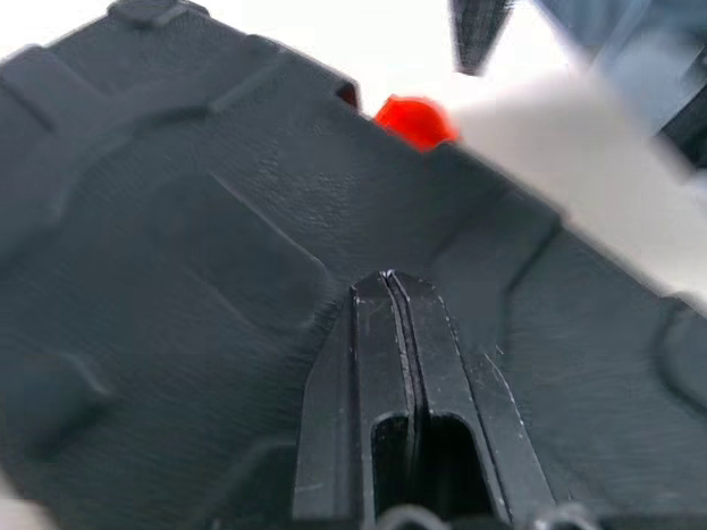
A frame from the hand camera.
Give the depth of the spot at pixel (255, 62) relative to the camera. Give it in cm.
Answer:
13.8 centimeters
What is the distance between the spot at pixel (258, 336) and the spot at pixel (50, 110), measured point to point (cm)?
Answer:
9.4 centimeters
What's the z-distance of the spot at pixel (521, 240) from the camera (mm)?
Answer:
111 millimeters
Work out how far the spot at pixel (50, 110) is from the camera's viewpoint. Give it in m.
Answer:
0.126 meters
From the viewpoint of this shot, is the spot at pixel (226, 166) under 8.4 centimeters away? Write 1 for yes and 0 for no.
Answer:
0
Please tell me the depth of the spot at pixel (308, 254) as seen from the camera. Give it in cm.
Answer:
10.7 centimeters
